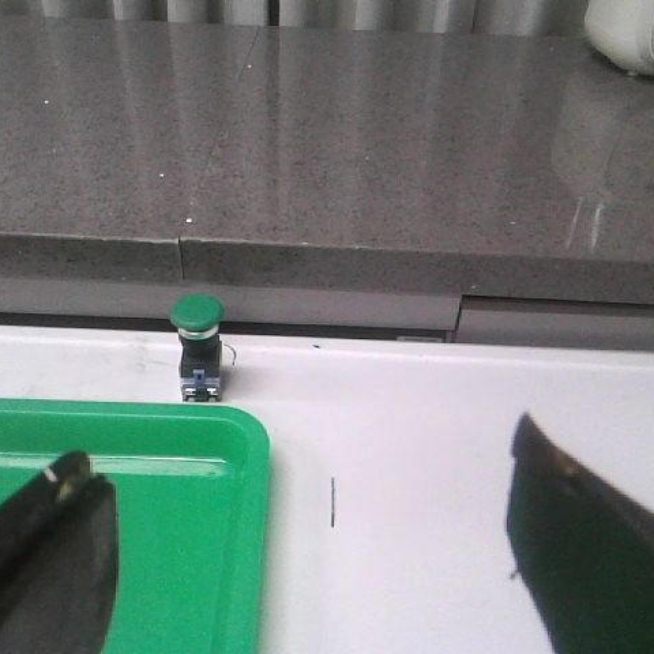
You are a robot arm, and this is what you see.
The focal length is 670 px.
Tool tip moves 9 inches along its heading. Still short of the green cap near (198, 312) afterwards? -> Yes.
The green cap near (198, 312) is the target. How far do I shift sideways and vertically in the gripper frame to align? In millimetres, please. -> left: 73, down: 98
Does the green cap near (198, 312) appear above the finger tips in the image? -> Yes.
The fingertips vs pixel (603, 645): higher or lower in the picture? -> Higher.
